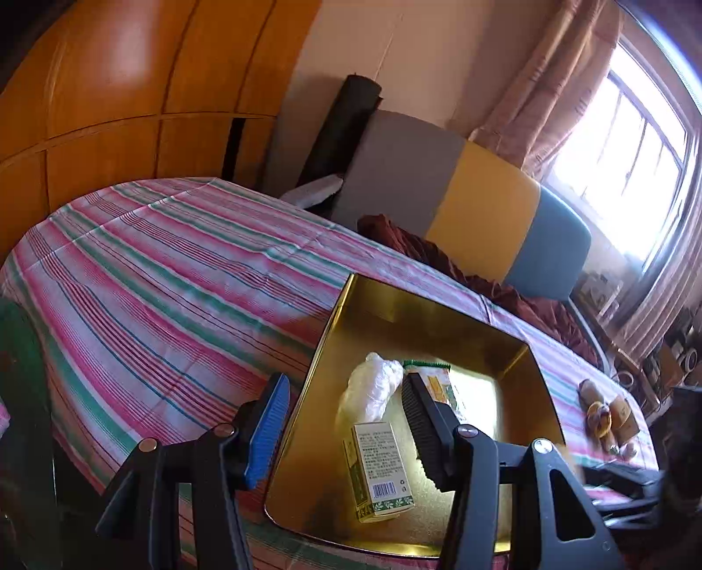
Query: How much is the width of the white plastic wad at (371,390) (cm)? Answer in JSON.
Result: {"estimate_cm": 3.5}
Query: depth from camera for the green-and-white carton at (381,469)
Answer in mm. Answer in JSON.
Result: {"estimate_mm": 149}
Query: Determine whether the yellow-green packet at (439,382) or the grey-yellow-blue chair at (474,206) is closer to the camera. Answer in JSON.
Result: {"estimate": "yellow-green packet"}
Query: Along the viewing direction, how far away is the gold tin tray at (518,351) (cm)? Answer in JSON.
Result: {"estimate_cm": 31.6}
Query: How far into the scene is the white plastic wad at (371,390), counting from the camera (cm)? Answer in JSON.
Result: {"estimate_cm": 19.8}
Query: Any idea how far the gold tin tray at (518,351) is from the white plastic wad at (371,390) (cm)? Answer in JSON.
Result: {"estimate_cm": 25.1}
